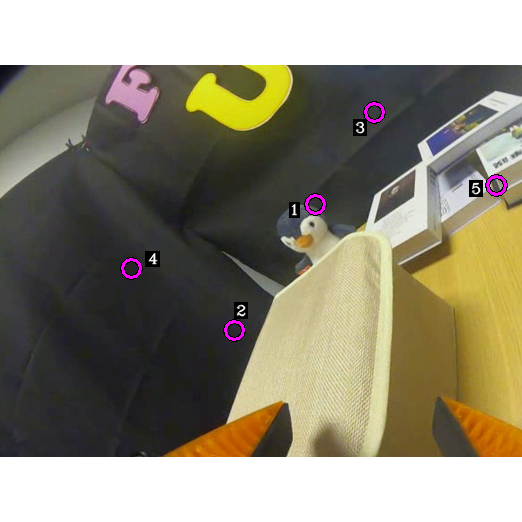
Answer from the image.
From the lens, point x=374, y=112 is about 663 mm away.
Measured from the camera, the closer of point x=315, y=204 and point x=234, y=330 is point x=315, y=204.
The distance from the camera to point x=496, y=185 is 308 mm.
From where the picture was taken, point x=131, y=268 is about 1034 mm away.
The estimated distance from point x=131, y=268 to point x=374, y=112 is 976 mm.
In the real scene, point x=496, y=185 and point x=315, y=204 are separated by 665 mm, point to point.
